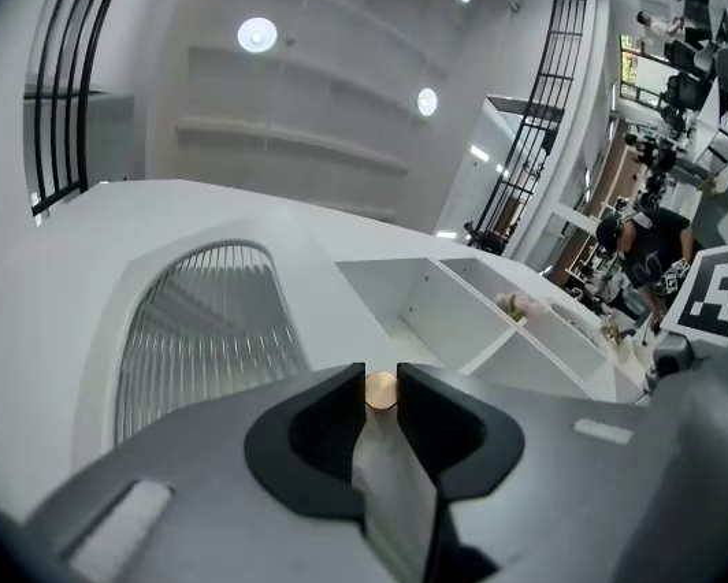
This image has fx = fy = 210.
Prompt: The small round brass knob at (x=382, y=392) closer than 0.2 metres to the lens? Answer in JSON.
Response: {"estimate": true}

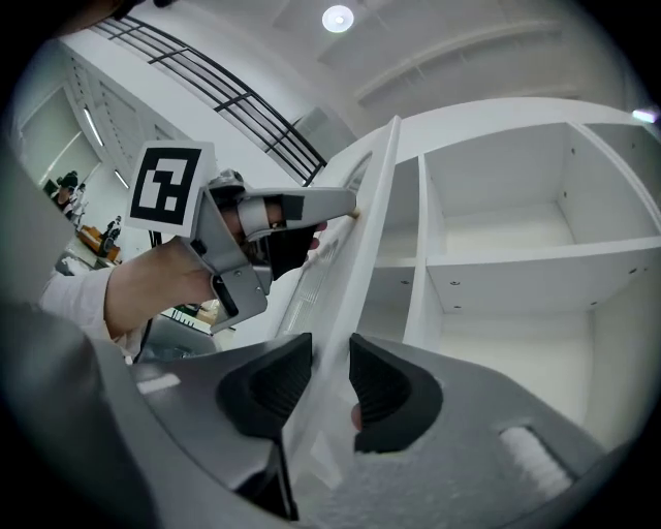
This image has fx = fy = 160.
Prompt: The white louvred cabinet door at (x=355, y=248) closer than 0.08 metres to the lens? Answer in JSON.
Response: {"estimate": false}

